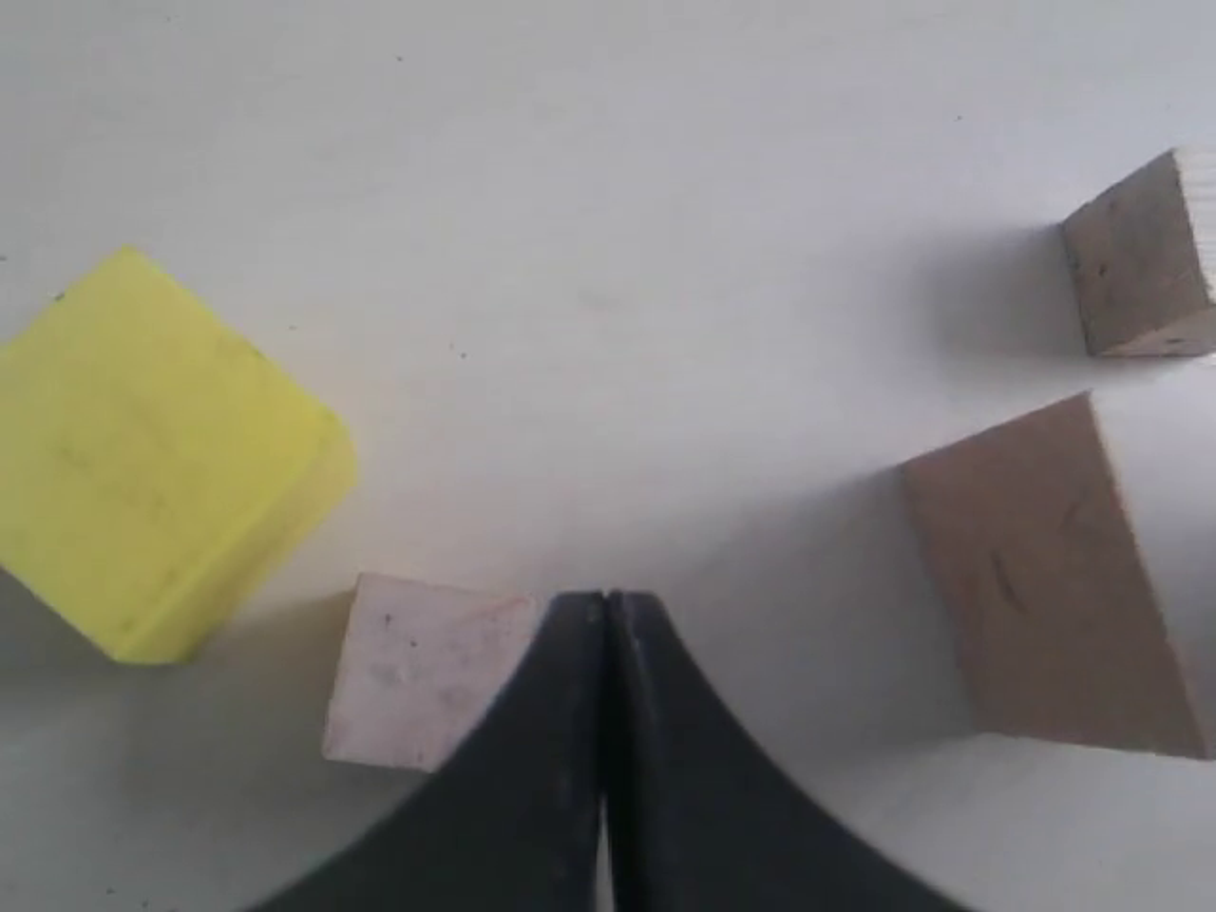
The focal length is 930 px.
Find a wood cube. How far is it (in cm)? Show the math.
Position in the image: (432, 654)
Opposite edges: (417, 768), (445, 588)
Apparent span = √((445 - 417)² + (768 - 588)²) = 182 px
Physical span ≈ 3.8 cm
Distance from the camera = focal length · physical span / apparent span = 930 · 3.8 / 182 = 19.4 cm
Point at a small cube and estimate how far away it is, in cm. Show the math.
Position in the image: (1066, 523)
Opposite edges: (1059, 403), (1059, 740)
Apparent span = 740 - 403 = 337 px
Physical span ≈ 8.3 cm
Distance from the camera = focal length · physical span / apparent span = 930 · 8.3 / 337 = 22.9 cm
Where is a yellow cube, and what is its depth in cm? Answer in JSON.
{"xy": [171, 464], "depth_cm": 17.9}
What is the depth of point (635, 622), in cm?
10.6
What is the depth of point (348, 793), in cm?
22.9
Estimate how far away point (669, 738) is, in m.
0.082
